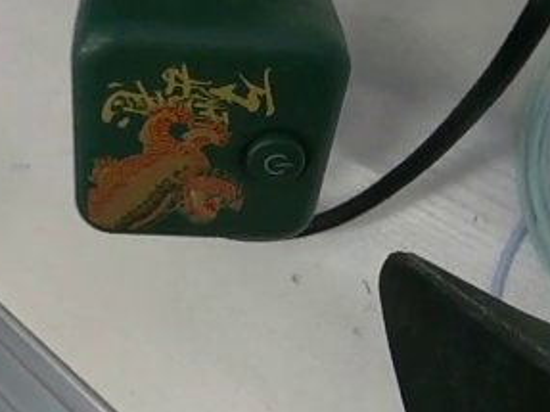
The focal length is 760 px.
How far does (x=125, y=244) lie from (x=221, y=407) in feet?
0.29

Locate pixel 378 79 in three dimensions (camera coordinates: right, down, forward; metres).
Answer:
(0.037, -0.046, 0.281)

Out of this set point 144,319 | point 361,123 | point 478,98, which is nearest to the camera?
point 478,98

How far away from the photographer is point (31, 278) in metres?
0.41

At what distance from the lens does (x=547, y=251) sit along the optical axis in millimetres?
253

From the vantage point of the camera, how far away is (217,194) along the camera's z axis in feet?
0.54

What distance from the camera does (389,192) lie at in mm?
276

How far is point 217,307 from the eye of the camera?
0.33 m

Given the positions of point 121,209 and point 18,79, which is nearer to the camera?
point 121,209

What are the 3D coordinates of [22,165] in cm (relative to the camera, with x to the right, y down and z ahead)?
(-14.1, -2.2, 40.5)

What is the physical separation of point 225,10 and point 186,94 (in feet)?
0.06

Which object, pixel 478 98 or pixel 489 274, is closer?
pixel 478 98

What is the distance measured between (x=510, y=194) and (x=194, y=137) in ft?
0.46

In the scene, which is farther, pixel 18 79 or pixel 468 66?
pixel 18 79

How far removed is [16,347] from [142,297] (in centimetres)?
10.4

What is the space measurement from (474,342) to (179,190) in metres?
0.07

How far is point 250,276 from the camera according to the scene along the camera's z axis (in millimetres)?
321

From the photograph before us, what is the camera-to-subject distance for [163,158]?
0.16 metres

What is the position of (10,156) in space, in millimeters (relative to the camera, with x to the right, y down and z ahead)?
(-150, -28, 411)

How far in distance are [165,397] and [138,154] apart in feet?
0.74

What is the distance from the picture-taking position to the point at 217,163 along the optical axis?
0.521ft

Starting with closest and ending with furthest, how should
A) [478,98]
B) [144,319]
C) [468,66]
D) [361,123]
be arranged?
[478,98] → [468,66] → [361,123] → [144,319]

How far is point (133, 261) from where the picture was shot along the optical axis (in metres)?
0.36
